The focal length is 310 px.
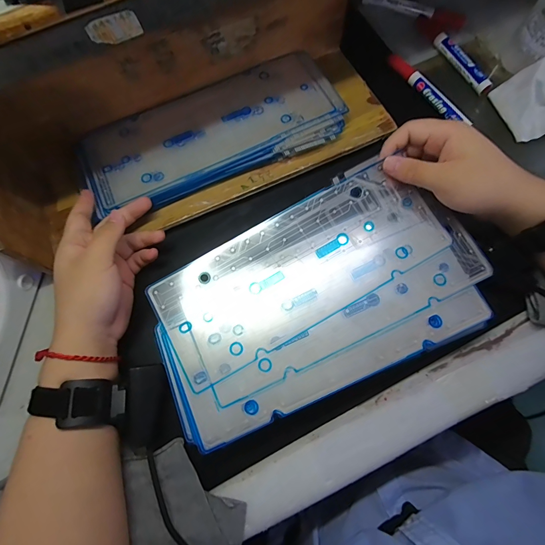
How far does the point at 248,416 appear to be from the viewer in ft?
0.879

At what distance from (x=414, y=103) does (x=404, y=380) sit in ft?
1.241

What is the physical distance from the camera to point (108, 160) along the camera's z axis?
1.172ft

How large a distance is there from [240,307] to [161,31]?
28.9cm

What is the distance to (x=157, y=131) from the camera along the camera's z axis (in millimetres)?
368

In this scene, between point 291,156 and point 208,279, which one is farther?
point 291,156

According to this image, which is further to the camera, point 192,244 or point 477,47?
point 477,47

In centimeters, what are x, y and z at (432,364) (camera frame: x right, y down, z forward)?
(16.3, 9.3, 31.8)

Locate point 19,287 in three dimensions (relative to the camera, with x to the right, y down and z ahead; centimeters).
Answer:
(-26.9, 1.6, 33.1)

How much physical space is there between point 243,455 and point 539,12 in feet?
1.888

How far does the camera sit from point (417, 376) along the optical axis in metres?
0.315

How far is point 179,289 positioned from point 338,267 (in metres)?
0.154

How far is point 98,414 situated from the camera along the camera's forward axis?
0.857 feet

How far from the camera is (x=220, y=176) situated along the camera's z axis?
0.353 metres

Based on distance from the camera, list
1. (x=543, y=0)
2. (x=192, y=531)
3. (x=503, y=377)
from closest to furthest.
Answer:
(x=192, y=531), (x=503, y=377), (x=543, y=0)

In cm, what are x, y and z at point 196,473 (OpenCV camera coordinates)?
(-7.1, 18.8, 29.2)

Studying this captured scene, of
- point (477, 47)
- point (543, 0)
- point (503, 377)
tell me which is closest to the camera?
point (503, 377)

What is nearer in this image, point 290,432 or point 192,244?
point 290,432

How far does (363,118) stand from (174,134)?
0.229 meters

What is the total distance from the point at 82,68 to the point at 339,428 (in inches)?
17.35

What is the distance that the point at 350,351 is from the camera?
279mm

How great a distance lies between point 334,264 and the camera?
0.991ft

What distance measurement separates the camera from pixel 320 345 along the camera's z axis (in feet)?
0.926
